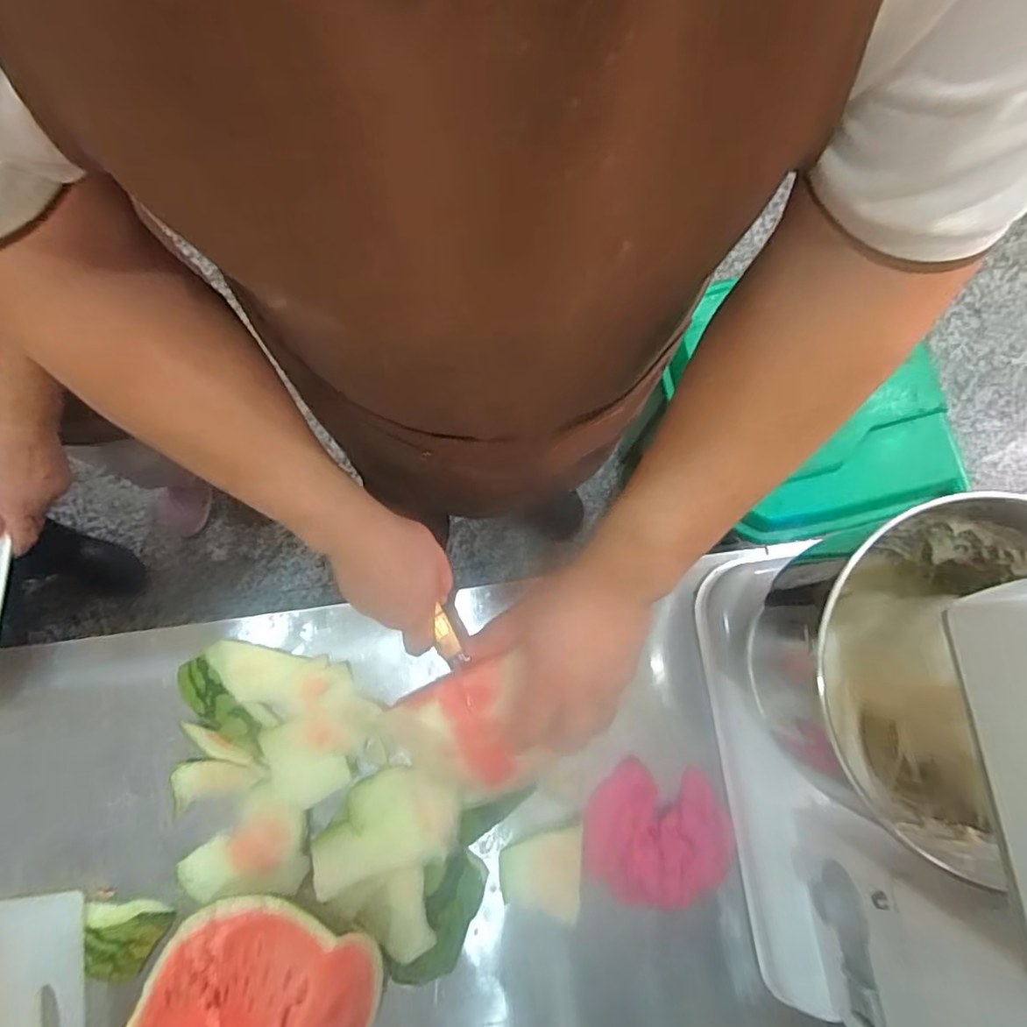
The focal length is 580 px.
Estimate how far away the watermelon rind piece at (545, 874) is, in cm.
54.3
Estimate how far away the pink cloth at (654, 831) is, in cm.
54.4
